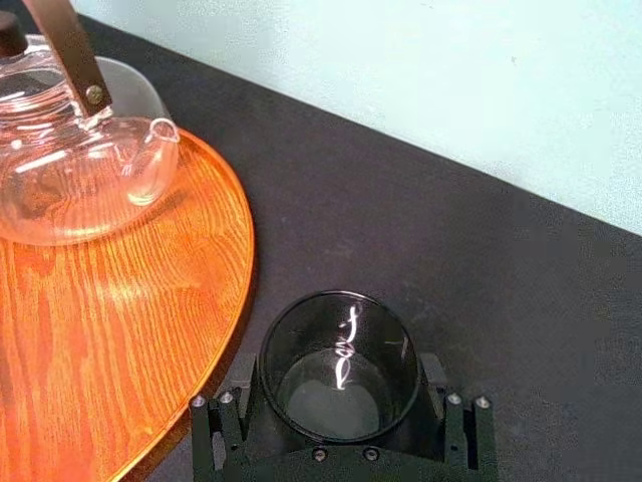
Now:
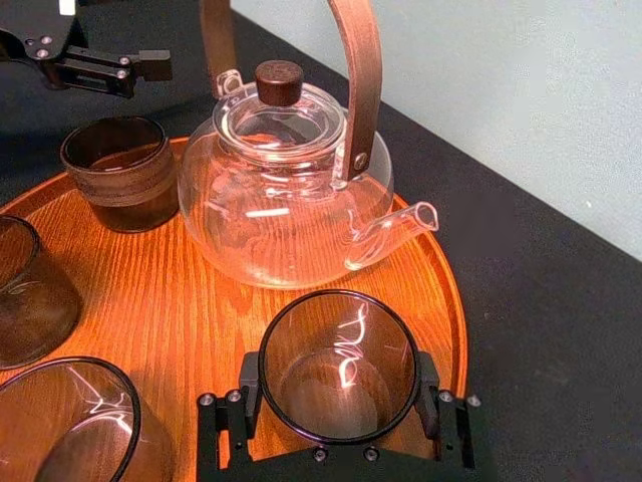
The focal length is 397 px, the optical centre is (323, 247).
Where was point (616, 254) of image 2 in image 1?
[397, 144]
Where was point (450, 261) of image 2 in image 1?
[252, 182]
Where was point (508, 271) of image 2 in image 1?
[304, 179]
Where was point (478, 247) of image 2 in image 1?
[278, 165]
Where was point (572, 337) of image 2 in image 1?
[357, 218]
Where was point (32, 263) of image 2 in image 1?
out of view
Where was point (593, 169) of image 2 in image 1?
[359, 74]
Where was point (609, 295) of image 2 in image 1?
[389, 178]
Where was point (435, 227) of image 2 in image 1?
[174, 138]
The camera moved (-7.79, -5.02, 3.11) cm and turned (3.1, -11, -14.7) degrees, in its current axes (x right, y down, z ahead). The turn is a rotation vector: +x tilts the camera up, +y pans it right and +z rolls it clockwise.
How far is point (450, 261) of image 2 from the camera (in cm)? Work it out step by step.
Match in image 1: (252, 182)
Lens distortion: small
Corrected for the turn = (252, 182) rotated by (-3.1, 11, 14.7) degrees = (344, 198)
Parallax in x = 344 - 450 = -106 px
Pixels from centre = 344 - 323 = 21 px
Depth = (focal length * move right - pixels from centre * move ahead) / parallax = (397 * (-7.79) - 21 * 3.11) / (-106) = (-3092.63 - 65.31) / (-106) = -3157.94 / (-106) = 29.8 cm
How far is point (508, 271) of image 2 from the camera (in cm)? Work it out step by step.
Match in image 1: (304, 179)
Lens distortion: small
Corrected for the turn = (304, 179) rotated by (-3.1, 11, 14.7) degrees = (395, 207)
Parallax in x = 395 - 508 = -113 px
Pixels from centre = 395 - 323 = 72 px
Depth = (focal length * move right - pixels from centre * move ahead) / parallax = (397 * (-7.79) - 72 * 3.11) / (-113) = (-3092.63 - 223.92) / (-113) = -3316.55 / (-113) = 29.4 cm
